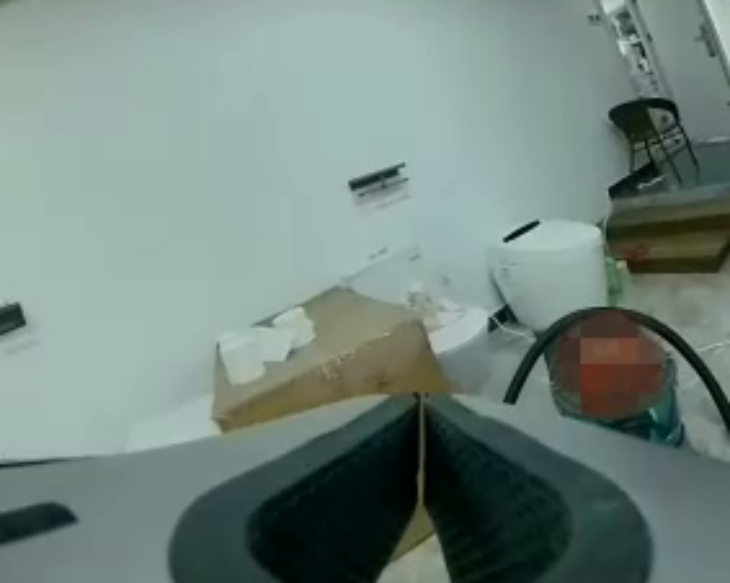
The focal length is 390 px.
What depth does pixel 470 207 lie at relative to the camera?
2086 mm

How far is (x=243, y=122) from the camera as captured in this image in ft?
5.39

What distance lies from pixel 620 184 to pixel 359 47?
2260 mm

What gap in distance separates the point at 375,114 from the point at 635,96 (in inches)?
105.06

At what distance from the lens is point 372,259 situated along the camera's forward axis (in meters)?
1.67

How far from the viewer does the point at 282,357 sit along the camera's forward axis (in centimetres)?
115.2

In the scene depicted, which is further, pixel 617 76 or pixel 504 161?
pixel 617 76

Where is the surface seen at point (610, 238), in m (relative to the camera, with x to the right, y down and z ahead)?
(1.651, -0.303, 2.319)

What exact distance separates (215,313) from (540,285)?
4.877ft

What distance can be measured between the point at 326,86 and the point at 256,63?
0.36 m

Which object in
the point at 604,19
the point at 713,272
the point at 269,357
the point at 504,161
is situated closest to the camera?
the point at 269,357

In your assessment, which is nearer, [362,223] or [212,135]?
[212,135]

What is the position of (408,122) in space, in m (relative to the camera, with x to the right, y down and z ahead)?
(0.221, -0.888, 1.922)

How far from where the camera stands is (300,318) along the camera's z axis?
48.78 inches

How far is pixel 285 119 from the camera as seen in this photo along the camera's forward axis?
1.71m

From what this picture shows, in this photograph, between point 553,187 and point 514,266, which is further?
point 553,187

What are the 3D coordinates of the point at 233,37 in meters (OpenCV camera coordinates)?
(-0.667, -1.166, 1.580)

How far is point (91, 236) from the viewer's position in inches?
58.18

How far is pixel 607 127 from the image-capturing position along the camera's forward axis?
2.54 metres

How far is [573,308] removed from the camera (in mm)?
1744

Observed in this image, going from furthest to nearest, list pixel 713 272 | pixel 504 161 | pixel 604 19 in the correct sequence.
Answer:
pixel 604 19
pixel 504 161
pixel 713 272

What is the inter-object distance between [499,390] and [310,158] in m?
1.35

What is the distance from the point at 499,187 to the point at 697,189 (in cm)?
134.8
